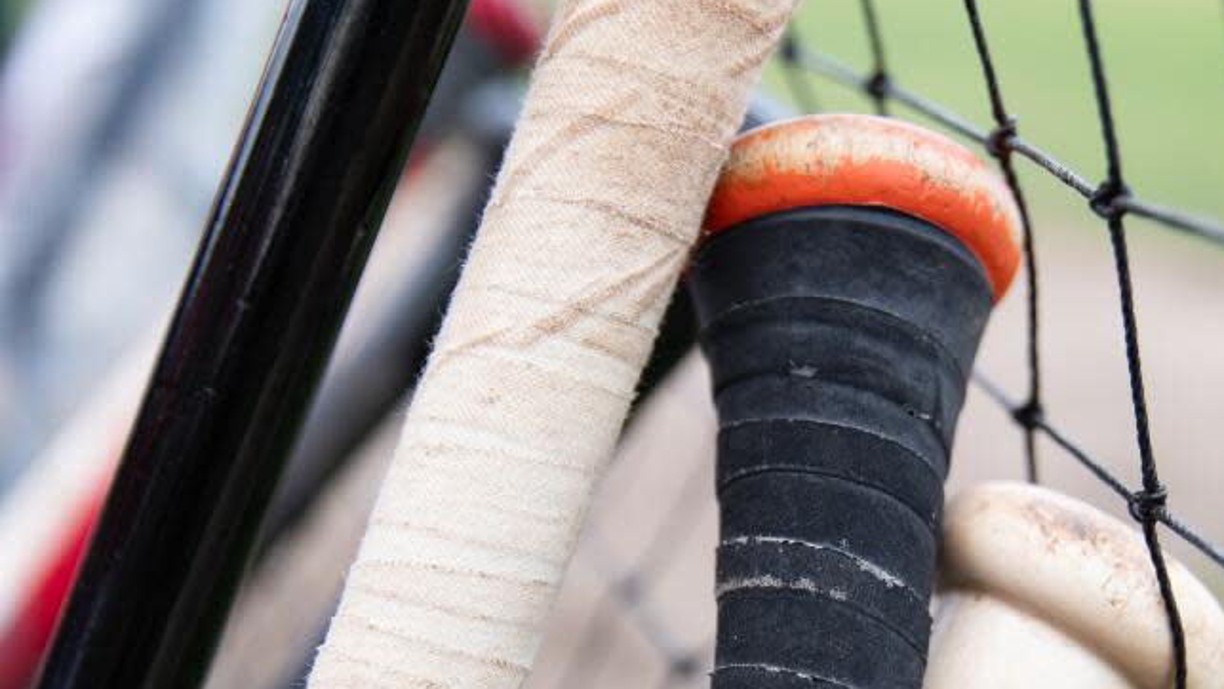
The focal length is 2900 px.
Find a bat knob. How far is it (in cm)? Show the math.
Location: (874, 183)
Edges: (730, 155), (1015, 210)
Apparent size = sqrt((1015 - 730)^2 + (210 - 155)^2) = 290 px
True size: about 4.9 cm
Distance from the camera = focal length * true size / apparent size = 2900 * 4.9 / 290 = 49.0 cm
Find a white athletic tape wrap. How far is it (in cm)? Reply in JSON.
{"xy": [554, 316], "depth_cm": 48.2}
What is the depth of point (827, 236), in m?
0.48
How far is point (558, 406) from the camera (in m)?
0.48
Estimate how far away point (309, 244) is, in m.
0.51
